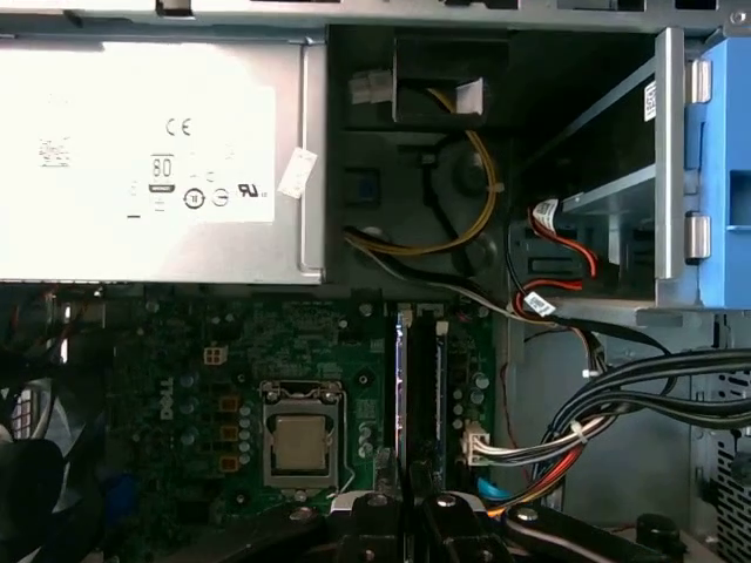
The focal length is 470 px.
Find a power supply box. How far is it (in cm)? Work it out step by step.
Pixel: (166, 161)
Endpoints: (162, 280), (163, 40)
Apparent span = sqrt((163 - 162)**2 + (280 - 40)**2) = 240 px
Actual span ~ 7.5 cm
Distance from the camera = focal length * actual span / apparent span = 470 * 7.5 / 240 = 14.7 cm
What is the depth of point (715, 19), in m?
0.14
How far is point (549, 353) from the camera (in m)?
0.30
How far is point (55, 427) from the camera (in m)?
0.21
